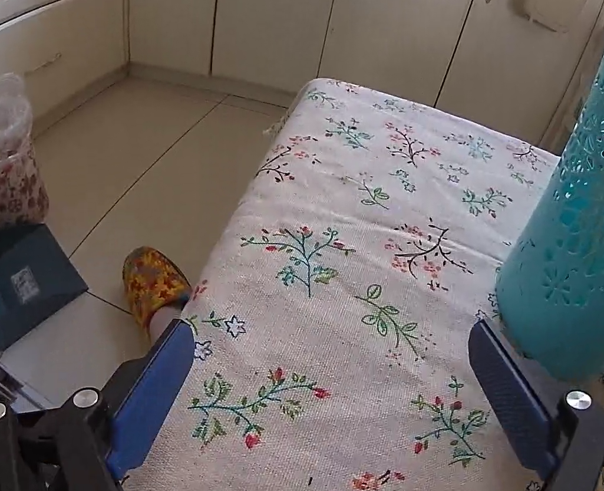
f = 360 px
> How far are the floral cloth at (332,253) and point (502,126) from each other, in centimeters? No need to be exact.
104 centimeters
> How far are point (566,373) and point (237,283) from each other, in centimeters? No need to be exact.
18 centimeters
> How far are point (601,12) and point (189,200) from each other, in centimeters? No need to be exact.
123 centimeters
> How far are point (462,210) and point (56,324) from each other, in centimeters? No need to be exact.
68 centimeters
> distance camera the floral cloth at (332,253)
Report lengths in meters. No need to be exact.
0.19 meters
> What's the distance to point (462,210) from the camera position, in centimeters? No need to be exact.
23 centimeters
